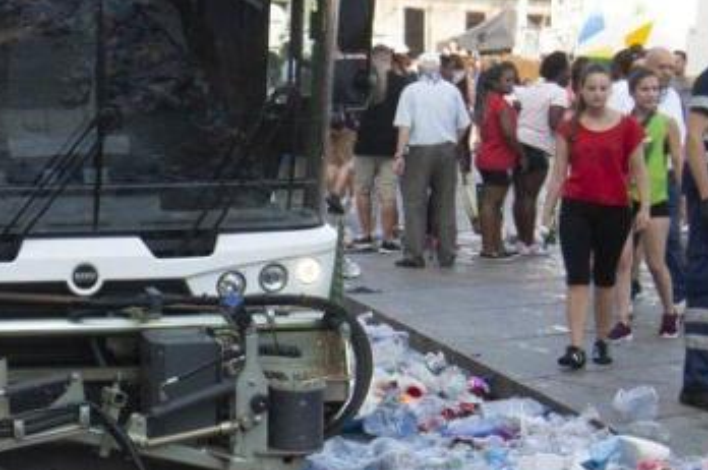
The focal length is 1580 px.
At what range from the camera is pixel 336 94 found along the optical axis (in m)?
6.14

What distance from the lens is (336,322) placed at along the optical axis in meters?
5.66

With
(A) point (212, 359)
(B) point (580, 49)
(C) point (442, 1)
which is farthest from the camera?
(C) point (442, 1)

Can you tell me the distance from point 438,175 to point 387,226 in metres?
1.42

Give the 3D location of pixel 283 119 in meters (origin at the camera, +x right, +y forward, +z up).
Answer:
(-0.26, 5.88, 0.43)

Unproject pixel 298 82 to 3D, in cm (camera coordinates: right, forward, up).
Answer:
(-21, 591, 57)

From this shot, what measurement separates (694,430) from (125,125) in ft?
11.7

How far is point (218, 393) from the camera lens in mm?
5249

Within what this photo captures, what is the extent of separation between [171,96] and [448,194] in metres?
8.03

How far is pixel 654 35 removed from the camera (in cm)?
3525

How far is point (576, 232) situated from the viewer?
8.86m

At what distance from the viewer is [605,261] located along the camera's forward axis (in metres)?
8.93

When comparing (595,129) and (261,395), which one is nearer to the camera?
(261,395)

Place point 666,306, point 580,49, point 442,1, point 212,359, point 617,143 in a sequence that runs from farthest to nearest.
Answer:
point 442,1, point 580,49, point 666,306, point 617,143, point 212,359

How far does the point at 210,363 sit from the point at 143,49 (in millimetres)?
1217

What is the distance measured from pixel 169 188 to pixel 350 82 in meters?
0.91

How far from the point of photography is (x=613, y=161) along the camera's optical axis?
869 cm

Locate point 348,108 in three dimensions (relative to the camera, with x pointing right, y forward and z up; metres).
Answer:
(-0.02, 6.29, 0.50)

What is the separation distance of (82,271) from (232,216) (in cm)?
62

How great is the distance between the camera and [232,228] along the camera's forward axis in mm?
5679

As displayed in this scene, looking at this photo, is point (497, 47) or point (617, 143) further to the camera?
point (497, 47)

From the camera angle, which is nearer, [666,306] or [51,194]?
[51,194]

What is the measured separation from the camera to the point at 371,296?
12.1 m
